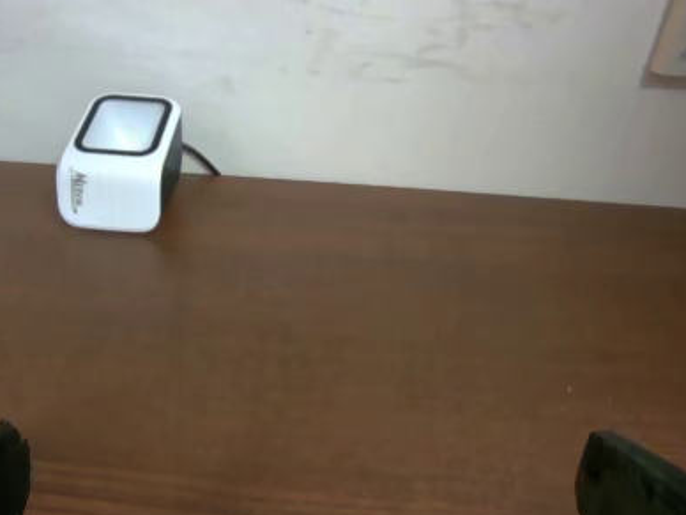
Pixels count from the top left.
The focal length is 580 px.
### Depth estimate for the spot at column 554, row 448, please. [cm] Roughly is fine.
33 centimeters

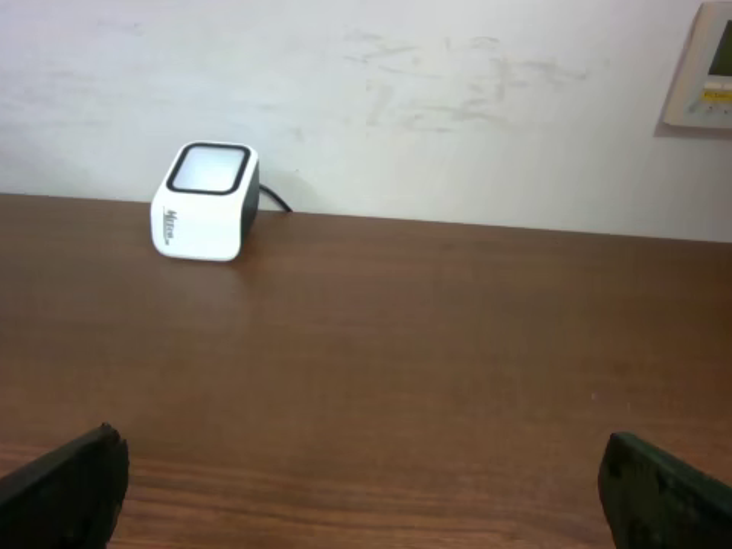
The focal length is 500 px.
### Depth estimate for the spot at column 365, row 462, please. [cm] Roughly is fine.
30 centimeters

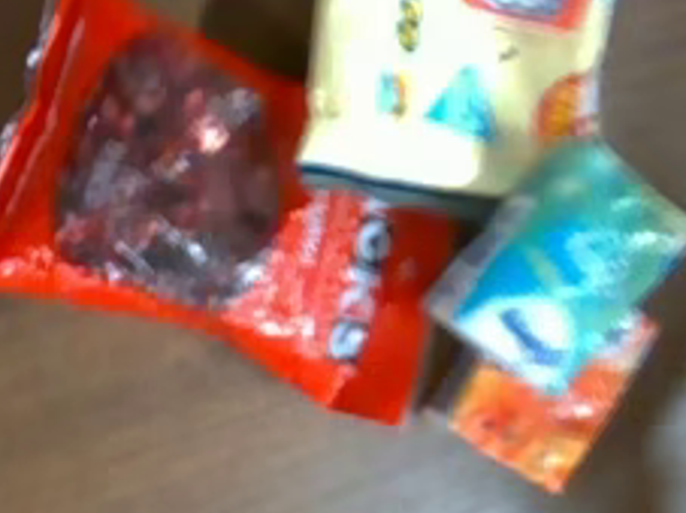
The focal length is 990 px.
### Depth estimate for the spot at column 197, row 49, please. [cm] Roughly is fine.
32 centimeters

